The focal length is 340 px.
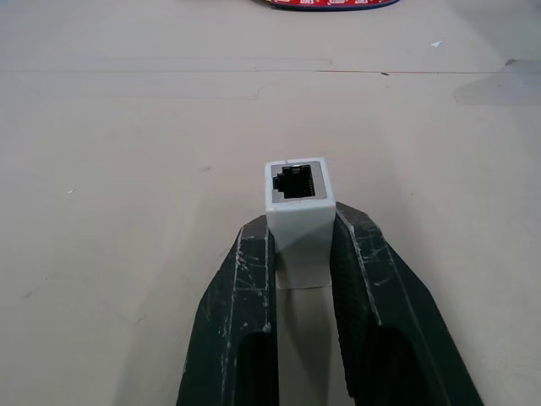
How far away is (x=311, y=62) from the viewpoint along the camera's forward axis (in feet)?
0.73

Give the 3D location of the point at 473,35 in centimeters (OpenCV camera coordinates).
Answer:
(15.2, -12.6, 24.7)

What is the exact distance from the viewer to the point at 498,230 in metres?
0.12

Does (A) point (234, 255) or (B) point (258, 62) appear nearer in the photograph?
(A) point (234, 255)

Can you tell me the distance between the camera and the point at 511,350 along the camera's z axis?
87mm

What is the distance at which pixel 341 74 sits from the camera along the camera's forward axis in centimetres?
20.9

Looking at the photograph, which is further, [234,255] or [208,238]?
[208,238]

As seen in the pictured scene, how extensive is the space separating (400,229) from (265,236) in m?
0.06

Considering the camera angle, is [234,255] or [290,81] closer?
[234,255]

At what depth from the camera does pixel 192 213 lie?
12.5cm

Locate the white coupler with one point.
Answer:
[297,195]

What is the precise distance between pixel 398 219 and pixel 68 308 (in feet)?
0.37

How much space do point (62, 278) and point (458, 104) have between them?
7.84 inches

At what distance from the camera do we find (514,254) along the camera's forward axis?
10.8 centimetres

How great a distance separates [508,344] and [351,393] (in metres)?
0.05

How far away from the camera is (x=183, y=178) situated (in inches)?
5.52

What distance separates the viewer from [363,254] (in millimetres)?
69

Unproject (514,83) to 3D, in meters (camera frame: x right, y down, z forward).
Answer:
(0.143, -0.071, 0.194)
